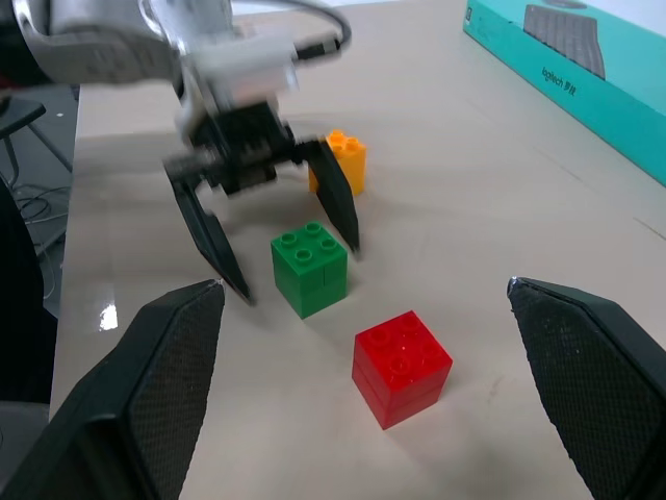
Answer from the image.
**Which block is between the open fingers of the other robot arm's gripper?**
The green block

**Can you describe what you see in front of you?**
I see a light-coloured tabletop with a red, a green and a yellow-orange studded toy block on it. Another robot arm with a black two-fingered gripper reaches in from the upper left, its fingers open around the green block. A teal Logitech box lies at the upper right, and my own dark gripper fingers show at the lower left and right.

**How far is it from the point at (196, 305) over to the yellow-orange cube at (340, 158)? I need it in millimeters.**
206 millimeters

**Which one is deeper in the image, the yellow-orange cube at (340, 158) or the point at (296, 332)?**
the yellow-orange cube at (340, 158)

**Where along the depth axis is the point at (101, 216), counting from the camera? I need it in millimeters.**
285 millimeters

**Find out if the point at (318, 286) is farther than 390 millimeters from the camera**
no

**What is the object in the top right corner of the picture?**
A teal Logitech product box

